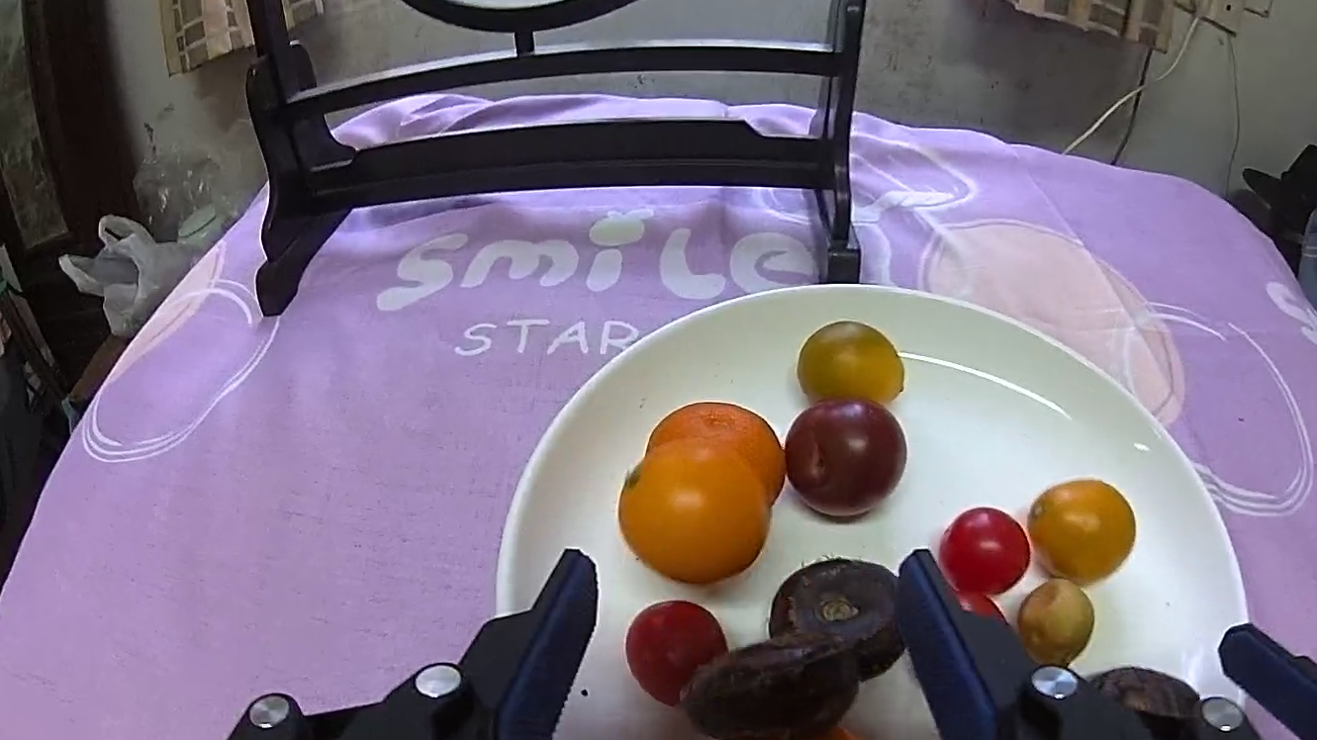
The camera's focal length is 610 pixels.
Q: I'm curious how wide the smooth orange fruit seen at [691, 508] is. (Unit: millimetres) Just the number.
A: 42
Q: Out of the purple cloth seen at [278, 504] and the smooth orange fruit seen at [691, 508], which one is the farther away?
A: purple cloth
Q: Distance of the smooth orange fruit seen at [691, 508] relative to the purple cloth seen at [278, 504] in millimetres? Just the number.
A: 181
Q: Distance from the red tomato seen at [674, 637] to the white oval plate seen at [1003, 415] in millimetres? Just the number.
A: 167
